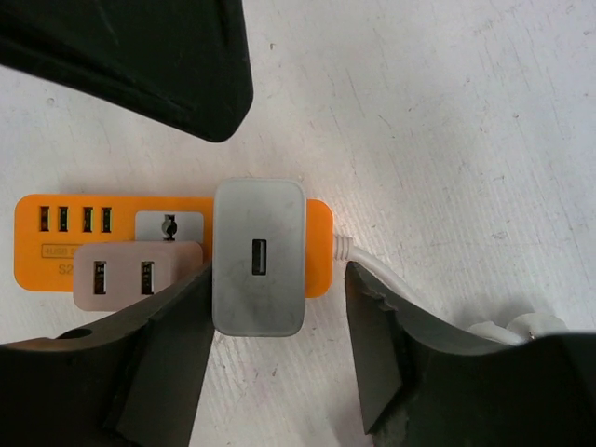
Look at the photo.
- What's the depth of point (563, 44) in this frame? Give it in cm. Just the number.
= 20.8
- please estimate depth for point (358, 345)
Give it in cm. Just the number.
= 12.0
- I'm wondering how far point (191, 312) is from point (160, 276). Give it in cm. Just the number.
= 3.2
- I'm wondering how far point (563, 44) is from point (358, 345). Give it in cm. Just the number.
= 21.6
- What is the Euclidean distance between point (417, 206) and point (182, 317)? Give it in cm. Just the number.
= 15.3
- How far is point (417, 206) from where the picture was taken? Give it in cm. Just the number.
= 20.9
- What's the camera's distance to point (182, 317)? Give it in cm. Just the number.
= 10.0
- Order point (160, 276) and point (191, 312) by distance to the camera: which is closest?
= point (191, 312)
